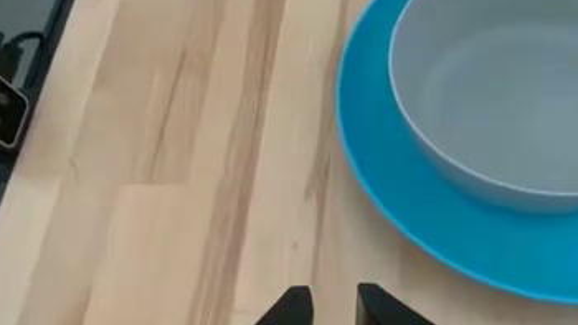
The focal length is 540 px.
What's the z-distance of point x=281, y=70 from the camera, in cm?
37.7
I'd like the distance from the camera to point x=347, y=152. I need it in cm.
29.6
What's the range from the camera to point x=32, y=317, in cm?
31.8
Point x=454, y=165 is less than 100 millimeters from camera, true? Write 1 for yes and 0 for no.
0
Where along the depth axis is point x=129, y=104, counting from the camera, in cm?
38.9
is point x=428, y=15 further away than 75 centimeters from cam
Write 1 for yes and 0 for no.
0
